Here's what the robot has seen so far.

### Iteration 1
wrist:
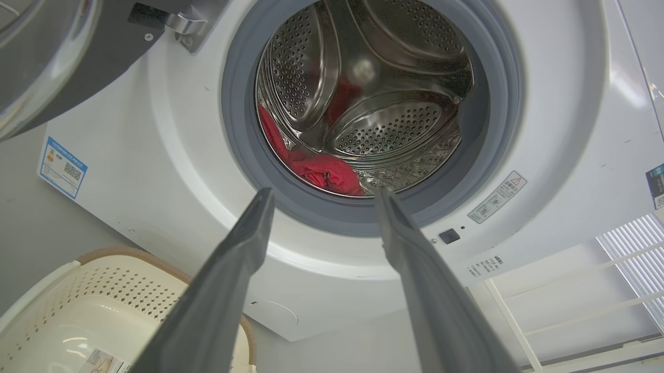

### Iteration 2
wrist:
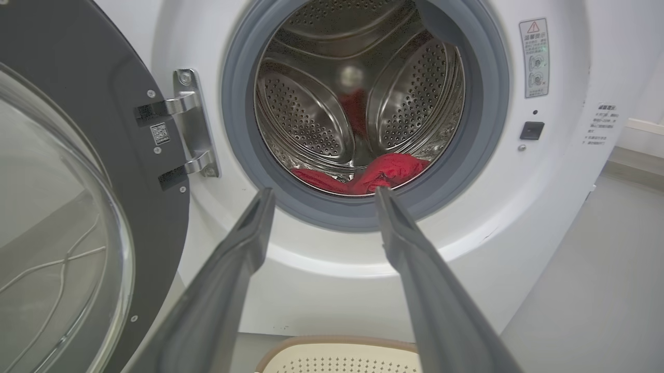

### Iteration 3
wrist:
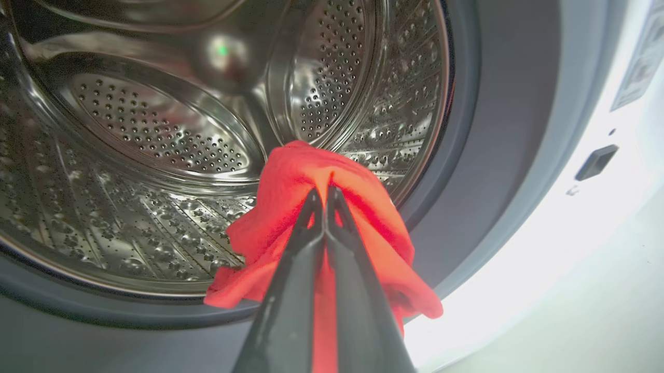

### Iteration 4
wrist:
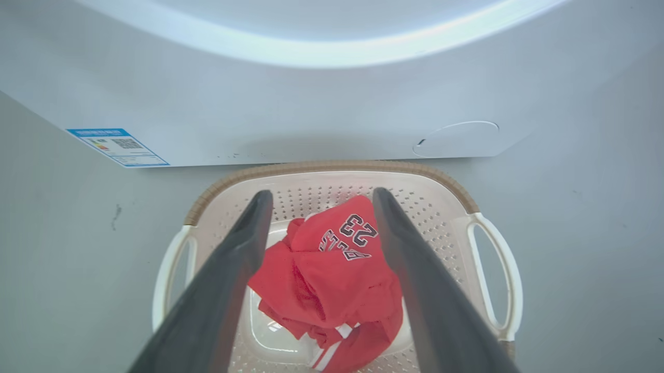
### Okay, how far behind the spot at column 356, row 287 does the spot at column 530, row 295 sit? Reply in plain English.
It's 12.3 cm farther away.

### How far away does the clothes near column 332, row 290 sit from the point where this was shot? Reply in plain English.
25.1 cm.

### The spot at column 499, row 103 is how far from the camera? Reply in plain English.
About 28.3 cm.

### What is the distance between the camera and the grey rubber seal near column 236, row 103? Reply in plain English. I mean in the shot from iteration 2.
Looks like 31.5 cm.

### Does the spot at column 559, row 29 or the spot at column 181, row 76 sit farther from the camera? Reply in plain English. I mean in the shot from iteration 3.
The spot at column 181, row 76 is more distant.

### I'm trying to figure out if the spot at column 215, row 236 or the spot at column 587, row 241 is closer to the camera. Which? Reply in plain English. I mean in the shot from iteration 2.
The closer one is the spot at column 215, row 236.

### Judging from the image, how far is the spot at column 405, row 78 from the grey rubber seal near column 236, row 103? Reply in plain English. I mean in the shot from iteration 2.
Around 48.5 cm, point to point.

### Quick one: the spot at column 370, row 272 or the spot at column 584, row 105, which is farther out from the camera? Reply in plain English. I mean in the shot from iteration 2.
The spot at column 370, row 272 is the farther one.

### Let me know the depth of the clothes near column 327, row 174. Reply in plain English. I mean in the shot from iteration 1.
47.2 cm or so.

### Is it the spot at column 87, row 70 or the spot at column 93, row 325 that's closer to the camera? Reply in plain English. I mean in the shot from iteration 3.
That would be the spot at column 93, row 325.

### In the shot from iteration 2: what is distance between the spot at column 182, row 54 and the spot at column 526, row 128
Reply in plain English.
I'd say 41.4 cm.

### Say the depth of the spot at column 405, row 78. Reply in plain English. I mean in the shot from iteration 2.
65.1 cm.

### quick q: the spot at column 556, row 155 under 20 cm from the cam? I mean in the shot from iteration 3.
yes

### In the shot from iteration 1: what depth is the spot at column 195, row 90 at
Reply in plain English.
Approximately 31.3 cm.

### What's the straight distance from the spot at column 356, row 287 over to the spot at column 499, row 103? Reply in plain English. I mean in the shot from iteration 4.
Somewhere around 25.5 cm.

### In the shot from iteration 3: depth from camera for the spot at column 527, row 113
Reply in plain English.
12.6 cm, roughly.

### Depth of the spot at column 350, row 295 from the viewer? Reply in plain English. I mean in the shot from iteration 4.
Maybe 25.1 cm.

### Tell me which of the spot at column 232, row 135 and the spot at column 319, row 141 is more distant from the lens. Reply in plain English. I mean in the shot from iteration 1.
The more distant is the spot at column 319, row 141.

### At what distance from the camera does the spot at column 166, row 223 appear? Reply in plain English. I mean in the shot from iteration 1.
Close to 42.5 cm.

